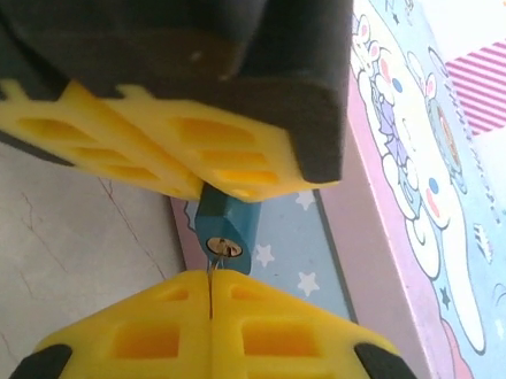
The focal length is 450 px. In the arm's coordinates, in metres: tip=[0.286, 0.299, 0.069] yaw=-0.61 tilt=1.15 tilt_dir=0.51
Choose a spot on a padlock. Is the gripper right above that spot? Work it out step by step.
Padlock: pixel (227, 218)
Spot straight below the gripper: (75, 319)
Offset right in the image ≈ -0.004 m
Offset up in the image ≈ 0.014 m
Image right, in the arm's axes = (cos(yaw), sin(yaw)) = (cos(-0.61), sin(-0.61)) = (0.820, -0.573)
Image up, in the arm's axes = (-sin(yaw), cos(yaw)) = (0.573, 0.820)
Move = offset right * image right + offset up * image up = -0.004 * (0.820, -0.573) + 0.014 * (0.573, 0.820) = (0.005, 0.014) m
Goal = tip + move = (0.286, 0.299) + (0.005, 0.014) = (0.291, 0.313) m
Length of the move = sqrt(0.005^2 + 0.014^2) = 0.015 m
Lined up (within 0.02 m)? 0.015 < 0.02, so yes
